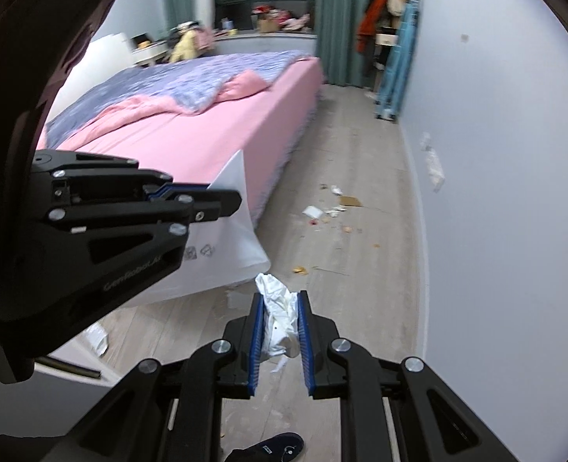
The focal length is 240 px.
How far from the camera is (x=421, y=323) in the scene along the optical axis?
2.576ft

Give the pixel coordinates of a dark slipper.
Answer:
[281,446]

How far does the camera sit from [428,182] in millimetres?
1043

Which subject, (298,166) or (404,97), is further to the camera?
(404,97)

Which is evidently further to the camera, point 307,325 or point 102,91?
point 102,91

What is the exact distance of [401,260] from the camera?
3.290ft

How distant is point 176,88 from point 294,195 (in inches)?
38.55

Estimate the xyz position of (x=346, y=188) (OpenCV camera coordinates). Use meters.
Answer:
(0.344, -0.234, 1.271)

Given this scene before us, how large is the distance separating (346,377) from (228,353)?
0.133 feet

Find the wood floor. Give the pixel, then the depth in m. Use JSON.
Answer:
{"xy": [352, 149], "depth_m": 1.493}

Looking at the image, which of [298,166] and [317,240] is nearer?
[317,240]

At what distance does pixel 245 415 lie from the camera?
2.124 ft

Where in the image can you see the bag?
(238, 235)

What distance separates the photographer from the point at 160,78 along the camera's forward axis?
4.818 ft

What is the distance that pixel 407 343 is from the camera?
78.0 centimetres

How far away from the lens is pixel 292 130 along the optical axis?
1312mm

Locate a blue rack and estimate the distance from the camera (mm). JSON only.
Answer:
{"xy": [395, 71], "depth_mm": 1427}

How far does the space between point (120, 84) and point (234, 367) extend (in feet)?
8.657

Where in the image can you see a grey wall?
(496, 180)

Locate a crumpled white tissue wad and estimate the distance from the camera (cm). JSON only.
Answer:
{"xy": [279, 320], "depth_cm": 11.3}

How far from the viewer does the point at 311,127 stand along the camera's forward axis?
1.663 m

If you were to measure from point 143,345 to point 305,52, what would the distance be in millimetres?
2973

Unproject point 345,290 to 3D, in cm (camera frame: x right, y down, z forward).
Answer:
(24.9, 24.1, 92.9)
